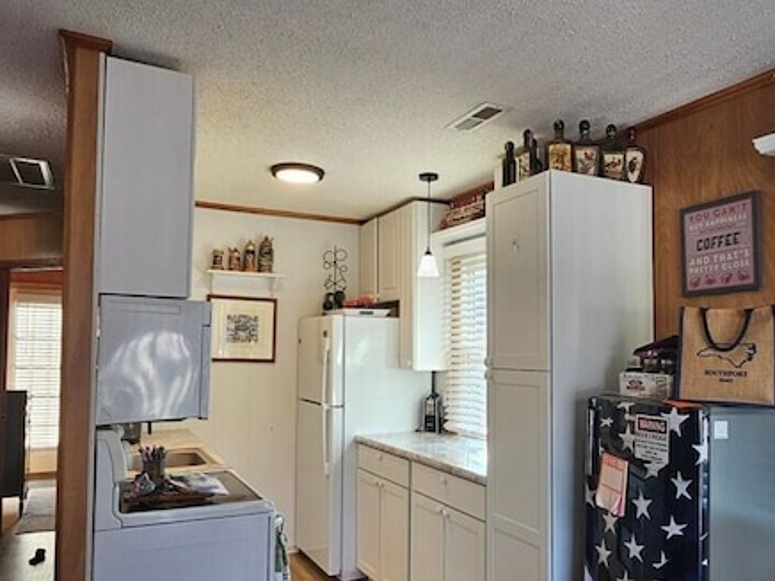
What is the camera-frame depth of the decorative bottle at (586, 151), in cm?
265.2
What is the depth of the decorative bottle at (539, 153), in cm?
274.6
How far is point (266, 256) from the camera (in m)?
4.414
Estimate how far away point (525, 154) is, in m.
2.785
